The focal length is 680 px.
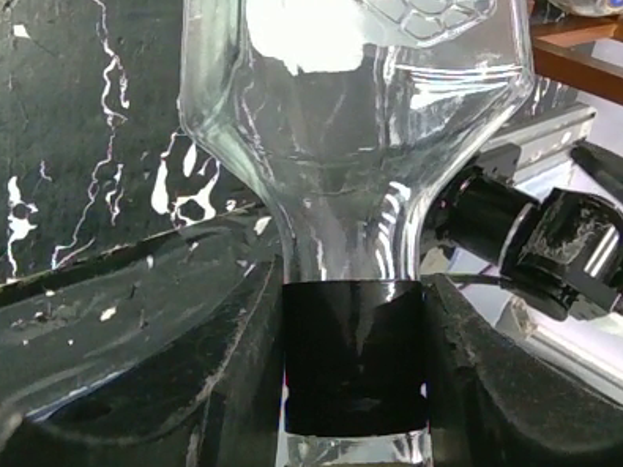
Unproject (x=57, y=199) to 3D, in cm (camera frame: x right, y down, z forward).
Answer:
(-9.6, -1.3, 26.7)

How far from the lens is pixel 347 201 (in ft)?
0.400

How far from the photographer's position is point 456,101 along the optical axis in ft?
0.387

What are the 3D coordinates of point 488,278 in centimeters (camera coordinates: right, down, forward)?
(14.3, 3.6, 54.4)

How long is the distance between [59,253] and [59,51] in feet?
0.272

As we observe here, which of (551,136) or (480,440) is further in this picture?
(551,136)

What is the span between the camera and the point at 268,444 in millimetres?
119

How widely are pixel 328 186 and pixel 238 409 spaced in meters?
0.046

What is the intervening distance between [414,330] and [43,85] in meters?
0.175

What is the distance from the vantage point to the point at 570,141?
72.7cm

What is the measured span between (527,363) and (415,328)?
3.6cm

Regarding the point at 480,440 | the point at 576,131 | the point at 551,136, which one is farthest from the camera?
the point at 576,131

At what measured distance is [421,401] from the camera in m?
0.122

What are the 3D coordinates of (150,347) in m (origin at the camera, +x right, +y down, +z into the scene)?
(-0.079, 0.057, 0.352)

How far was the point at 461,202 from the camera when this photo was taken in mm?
529

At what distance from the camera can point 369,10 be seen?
0.115m

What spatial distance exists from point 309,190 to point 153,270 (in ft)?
0.726

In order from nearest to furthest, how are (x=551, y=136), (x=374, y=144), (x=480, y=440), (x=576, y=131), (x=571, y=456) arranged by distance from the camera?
1. (x=571, y=456)
2. (x=480, y=440)
3. (x=374, y=144)
4. (x=551, y=136)
5. (x=576, y=131)

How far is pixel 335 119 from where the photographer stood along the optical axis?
119 millimetres

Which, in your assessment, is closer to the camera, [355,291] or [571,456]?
[571,456]

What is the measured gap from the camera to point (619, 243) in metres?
0.457

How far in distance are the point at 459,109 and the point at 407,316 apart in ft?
0.124

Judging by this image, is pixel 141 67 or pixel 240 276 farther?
pixel 240 276
